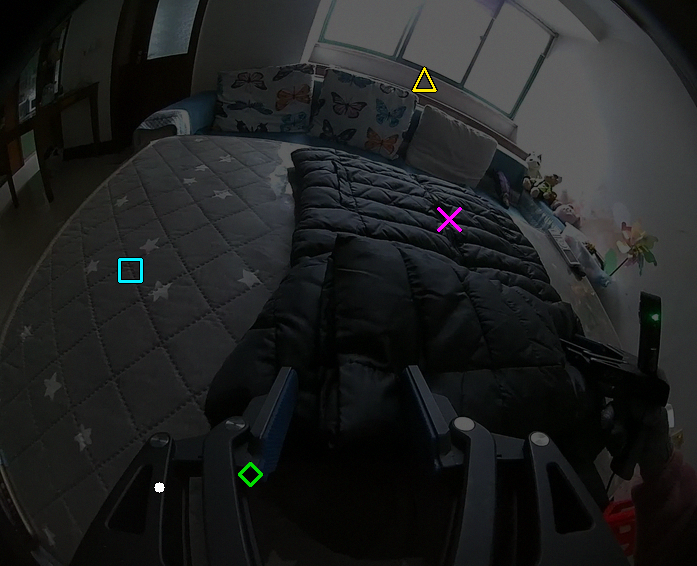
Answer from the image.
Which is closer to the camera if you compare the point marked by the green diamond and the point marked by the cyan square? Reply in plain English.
I'd say the point marked by the green diamond.
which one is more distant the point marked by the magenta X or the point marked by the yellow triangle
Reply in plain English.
The point marked by the yellow triangle, I'd say.
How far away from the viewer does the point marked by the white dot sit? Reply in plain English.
4.5 cm or so.
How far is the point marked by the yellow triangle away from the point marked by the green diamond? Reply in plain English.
approx 279.9 cm
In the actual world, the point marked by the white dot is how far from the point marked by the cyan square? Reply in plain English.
It comes to 26.9 cm.
